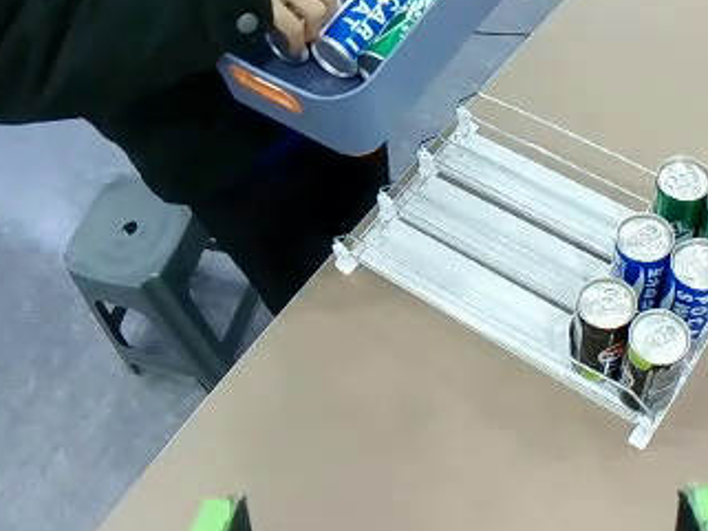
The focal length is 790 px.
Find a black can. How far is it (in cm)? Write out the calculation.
Pixel: (607, 302)
Edges: (572, 321), (628, 335)
Apparent size = √((628 - 572)² + (335 - 321)²) = 58 px
Physical size ≈ 4.9 cm
Distance = focal length × physical size / apparent size = 790 × 4.9 / 58 = 66.7 cm
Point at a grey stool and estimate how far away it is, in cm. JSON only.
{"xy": [137, 247], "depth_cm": 148.7}
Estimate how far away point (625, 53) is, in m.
0.990
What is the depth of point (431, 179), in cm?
90.5
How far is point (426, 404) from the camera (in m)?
0.764
